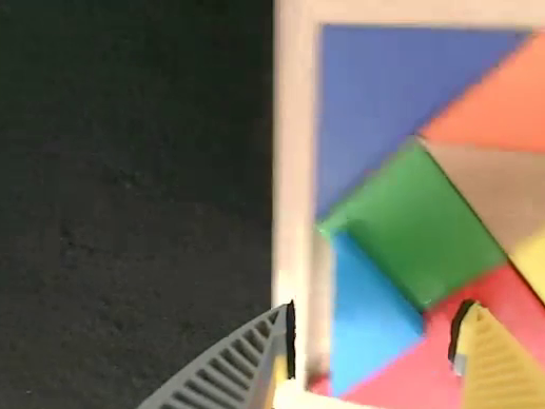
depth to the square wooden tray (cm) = 13.9
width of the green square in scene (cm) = 4.0
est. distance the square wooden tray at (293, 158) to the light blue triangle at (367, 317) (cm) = 5.1
